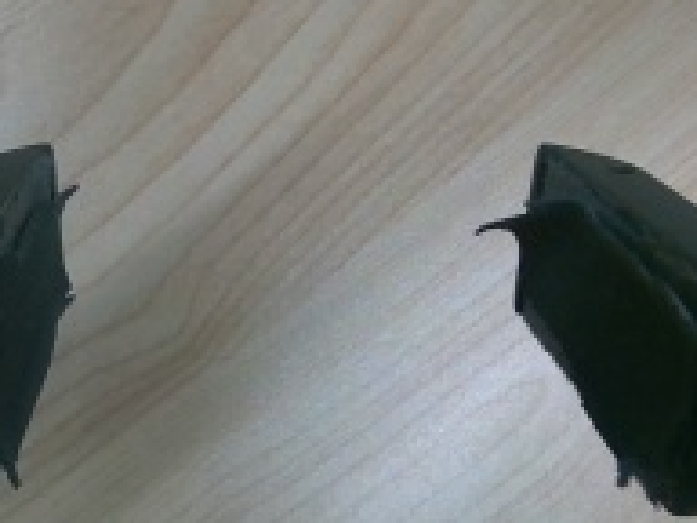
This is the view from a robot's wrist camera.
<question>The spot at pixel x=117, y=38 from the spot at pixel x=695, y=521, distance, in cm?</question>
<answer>16.6 centimetres.</answer>
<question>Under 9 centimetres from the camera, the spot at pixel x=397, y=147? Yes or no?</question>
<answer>No.</answer>
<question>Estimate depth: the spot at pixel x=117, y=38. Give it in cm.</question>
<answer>16.7 centimetres.</answer>
